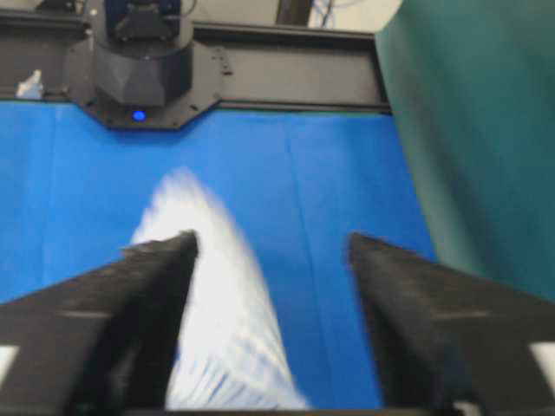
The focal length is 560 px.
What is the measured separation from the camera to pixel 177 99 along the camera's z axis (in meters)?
0.647

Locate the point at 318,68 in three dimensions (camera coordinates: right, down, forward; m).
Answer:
(0.059, -0.196, 0.747)

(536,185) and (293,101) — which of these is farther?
(293,101)

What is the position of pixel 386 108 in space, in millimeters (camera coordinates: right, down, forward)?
(144, -138, 722)

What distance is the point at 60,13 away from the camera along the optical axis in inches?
27.38

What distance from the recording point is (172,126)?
2.063 ft

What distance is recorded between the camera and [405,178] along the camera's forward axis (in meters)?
0.671

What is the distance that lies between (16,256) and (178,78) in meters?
0.260

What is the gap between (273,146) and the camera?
25.80 inches

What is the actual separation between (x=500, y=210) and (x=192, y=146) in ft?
1.080

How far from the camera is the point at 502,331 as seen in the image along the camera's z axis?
0.255 feet

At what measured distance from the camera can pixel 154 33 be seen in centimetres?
59.8

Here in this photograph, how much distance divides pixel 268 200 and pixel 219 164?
6.9 centimetres

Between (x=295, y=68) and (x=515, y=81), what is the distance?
297 millimetres

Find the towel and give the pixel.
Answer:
(225, 321)

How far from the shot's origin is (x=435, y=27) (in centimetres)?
65.1

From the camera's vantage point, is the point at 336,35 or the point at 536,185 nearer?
the point at 536,185
